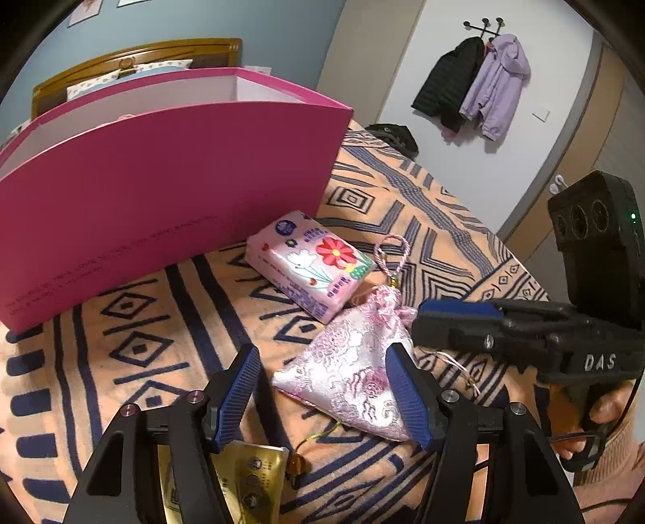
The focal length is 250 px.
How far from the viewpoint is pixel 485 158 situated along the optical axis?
1.034 metres

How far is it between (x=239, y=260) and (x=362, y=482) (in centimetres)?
16.0

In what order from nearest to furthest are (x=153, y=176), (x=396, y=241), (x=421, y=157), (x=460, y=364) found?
(x=153, y=176) → (x=460, y=364) → (x=396, y=241) → (x=421, y=157)

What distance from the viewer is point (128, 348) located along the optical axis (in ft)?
0.351

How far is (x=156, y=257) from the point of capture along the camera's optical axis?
136mm

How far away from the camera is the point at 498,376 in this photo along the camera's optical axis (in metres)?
0.165

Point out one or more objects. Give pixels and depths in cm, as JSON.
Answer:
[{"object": "brocade pouch", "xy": [347, 363], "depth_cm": 11.8}, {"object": "tissue pack", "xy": [311, 262], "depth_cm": 15.1}, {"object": "pink box", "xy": [169, 181], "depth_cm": 10.5}]

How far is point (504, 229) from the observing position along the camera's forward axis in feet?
3.600

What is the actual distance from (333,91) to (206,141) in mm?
2260

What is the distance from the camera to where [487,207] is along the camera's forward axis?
1.143m

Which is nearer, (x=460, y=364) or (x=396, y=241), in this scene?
(x=460, y=364)

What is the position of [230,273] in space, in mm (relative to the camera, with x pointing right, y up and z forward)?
(-63, 7, 160)

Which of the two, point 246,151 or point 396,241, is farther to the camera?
point 396,241

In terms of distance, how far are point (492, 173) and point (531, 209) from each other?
29.9 cm

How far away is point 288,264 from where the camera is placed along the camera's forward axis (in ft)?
0.480

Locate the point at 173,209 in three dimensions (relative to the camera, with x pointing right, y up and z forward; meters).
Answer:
(-0.087, 0.043, 0.119)

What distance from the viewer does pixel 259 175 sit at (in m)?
0.142

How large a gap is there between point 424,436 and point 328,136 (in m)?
0.175
